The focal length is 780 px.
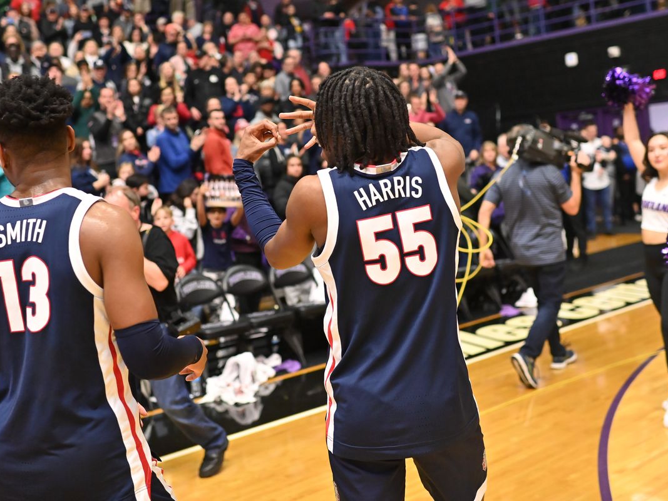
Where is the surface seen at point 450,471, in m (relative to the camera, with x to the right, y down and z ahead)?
(0.36, 0.68, 2.38)

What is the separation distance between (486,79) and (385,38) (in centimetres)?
242

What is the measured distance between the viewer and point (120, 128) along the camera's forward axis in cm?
946

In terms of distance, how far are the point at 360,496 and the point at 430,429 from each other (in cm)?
29

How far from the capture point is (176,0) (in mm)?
14457

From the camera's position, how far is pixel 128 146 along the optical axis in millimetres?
8717

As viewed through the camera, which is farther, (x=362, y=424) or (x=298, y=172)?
(x=298, y=172)

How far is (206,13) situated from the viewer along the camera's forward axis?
14.5 meters

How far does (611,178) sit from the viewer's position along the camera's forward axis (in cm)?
1389

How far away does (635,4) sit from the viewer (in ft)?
49.3

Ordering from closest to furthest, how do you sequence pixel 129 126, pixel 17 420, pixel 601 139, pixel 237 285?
pixel 17 420 < pixel 237 285 < pixel 129 126 < pixel 601 139

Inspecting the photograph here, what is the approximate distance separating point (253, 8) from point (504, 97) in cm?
596

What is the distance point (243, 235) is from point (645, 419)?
13.9 ft

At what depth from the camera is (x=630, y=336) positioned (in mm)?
7223

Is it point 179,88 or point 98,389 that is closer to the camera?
point 98,389

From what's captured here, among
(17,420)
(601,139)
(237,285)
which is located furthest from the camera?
(601,139)

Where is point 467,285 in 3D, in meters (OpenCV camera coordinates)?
(1.47, 0.38, 8.59)

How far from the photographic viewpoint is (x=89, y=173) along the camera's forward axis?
309 inches

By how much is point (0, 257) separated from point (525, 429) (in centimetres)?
398

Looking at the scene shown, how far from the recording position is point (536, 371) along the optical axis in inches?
253

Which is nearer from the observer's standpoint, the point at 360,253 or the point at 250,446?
the point at 360,253

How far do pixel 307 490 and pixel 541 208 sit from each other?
299cm

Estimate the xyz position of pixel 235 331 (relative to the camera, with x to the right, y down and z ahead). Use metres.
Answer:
(-0.87, 0.71, 6.82)
